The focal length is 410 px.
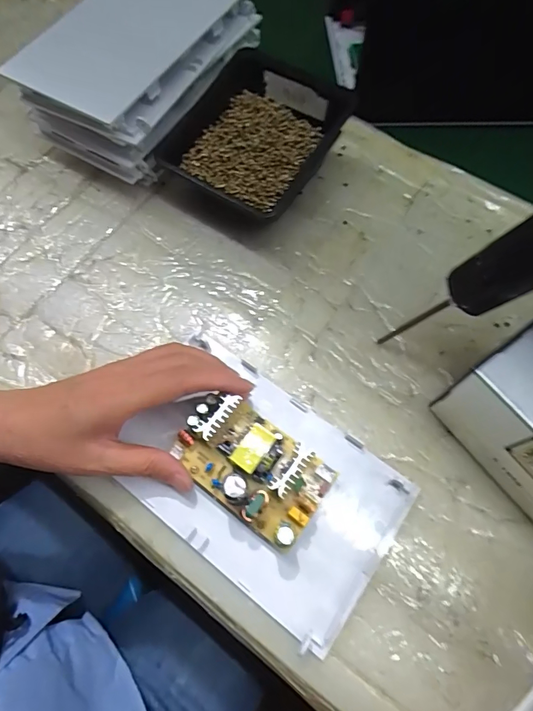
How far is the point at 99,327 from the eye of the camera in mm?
330

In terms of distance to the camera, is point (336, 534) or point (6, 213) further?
point (6, 213)

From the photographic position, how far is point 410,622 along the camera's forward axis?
25.2 centimetres

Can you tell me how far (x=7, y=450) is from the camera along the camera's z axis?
0.812 feet

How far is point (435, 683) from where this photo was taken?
0.238m

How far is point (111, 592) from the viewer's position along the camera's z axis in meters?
0.429

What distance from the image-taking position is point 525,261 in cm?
21.0

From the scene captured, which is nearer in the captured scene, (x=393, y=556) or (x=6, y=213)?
(x=393, y=556)

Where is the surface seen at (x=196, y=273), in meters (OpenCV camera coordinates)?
(-0.060, -0.071, 0.358)

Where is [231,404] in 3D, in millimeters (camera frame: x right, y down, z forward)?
(-22, 32, 268)

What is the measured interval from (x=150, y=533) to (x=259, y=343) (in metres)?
0.154

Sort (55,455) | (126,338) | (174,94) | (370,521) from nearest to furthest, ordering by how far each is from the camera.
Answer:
1. (55,455)
2. (370,521)
3. (126,338)
4. (174,94)

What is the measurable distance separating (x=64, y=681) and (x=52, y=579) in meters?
0.109

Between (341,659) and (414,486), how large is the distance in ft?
0.368

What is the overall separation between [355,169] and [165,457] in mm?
322

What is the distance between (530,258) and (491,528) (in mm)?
179

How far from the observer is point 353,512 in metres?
0.276

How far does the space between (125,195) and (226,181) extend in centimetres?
10.7

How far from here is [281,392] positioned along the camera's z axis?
0.307m

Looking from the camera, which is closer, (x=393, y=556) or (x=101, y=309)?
(x=393, y=556)

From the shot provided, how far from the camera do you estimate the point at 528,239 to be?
0.207 meters

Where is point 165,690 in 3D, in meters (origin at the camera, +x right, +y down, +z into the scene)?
(-0.094, 0.312, 0.385)

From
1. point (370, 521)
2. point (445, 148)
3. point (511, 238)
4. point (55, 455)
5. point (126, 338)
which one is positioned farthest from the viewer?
point (445, 148)
